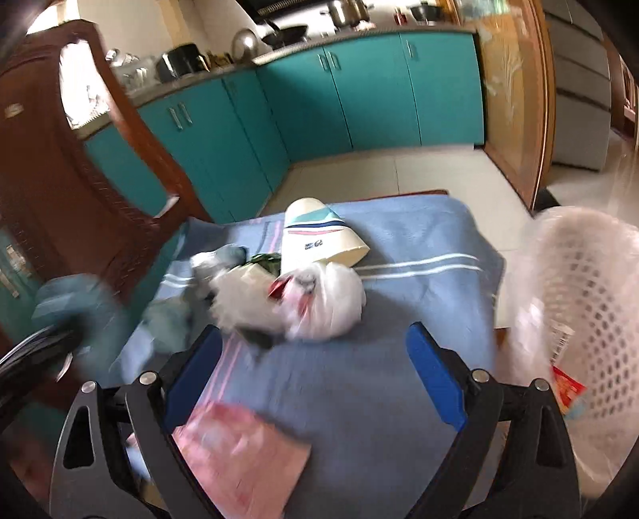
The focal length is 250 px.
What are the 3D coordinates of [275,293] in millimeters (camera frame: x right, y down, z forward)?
(-33, 27, 197)

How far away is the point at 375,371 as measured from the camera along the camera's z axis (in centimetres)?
17.4

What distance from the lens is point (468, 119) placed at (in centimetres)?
105.5

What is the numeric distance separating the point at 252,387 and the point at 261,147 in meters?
1.269

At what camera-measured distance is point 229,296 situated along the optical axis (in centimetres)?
20.2

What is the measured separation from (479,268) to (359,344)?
0.451ft

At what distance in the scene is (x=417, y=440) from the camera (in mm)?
124

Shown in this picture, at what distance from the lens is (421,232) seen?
0.251 metres

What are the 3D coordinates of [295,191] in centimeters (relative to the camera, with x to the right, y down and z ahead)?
(-11.6, -38.1, 134.3)

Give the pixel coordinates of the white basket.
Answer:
(591, 304)

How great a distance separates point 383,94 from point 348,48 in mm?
326

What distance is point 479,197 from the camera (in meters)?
0.909

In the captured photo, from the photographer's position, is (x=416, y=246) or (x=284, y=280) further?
(x=416, y=246)

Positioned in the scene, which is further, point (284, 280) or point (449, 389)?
point (284, 280)

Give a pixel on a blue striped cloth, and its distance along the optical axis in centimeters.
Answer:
[419,256], 23.3 centimeters

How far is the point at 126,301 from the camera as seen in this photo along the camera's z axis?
249 mm

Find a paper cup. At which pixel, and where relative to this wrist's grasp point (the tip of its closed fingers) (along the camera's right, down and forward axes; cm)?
(316, 236), offset (-0.1, -6.1, 12.7)

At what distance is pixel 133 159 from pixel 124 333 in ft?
1.798

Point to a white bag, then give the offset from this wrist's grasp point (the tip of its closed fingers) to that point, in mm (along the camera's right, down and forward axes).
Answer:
[324,296], offset (5, -10, 50)

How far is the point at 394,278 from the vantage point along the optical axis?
22.9cm

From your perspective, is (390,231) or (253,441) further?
(390,231)
